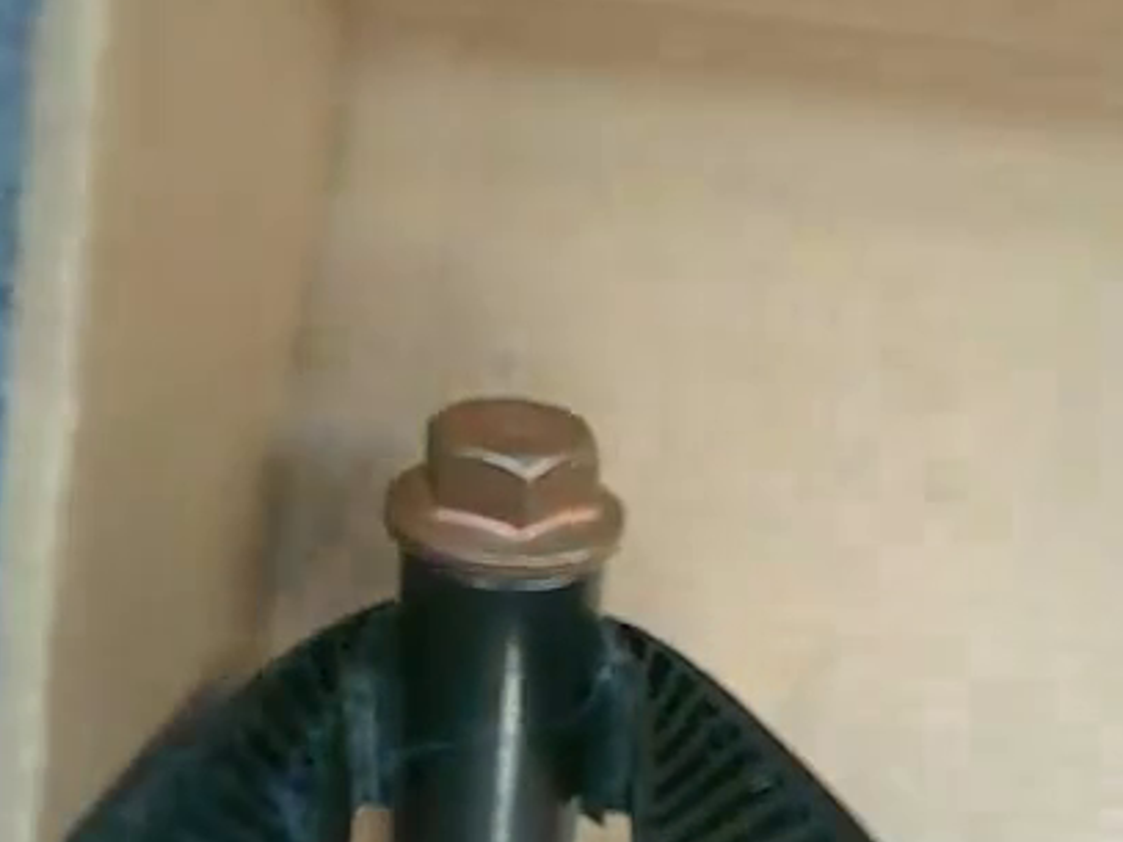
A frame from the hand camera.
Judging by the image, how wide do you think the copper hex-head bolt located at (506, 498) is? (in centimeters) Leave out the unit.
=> 1.8
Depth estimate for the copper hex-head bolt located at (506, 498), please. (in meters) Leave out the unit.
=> 0.103
